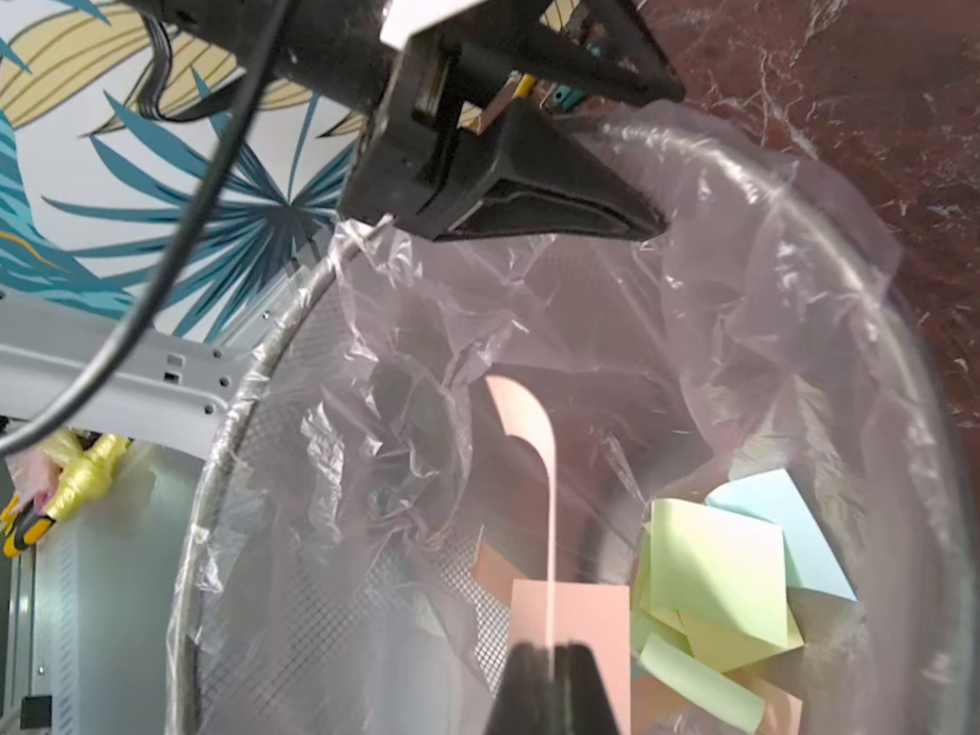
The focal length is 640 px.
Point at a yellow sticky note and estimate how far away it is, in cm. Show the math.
Location: (724, 649)
Opposite edges: (688, 641), (800, 645)
Span in pixels = sqrt((800 - 688)^2 + (645 - 641)^2) = 112 px
Physical span ≈ 5.2 cm
Distance from the camera = focal length * physical span / span in pixels = 640 * 5.2 / 112 = 29.7 cm
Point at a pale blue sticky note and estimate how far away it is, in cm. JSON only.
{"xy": [768, 499], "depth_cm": 28.9}
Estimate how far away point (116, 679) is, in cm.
62.3
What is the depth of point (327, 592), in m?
0.24
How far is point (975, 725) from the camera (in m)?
0.11
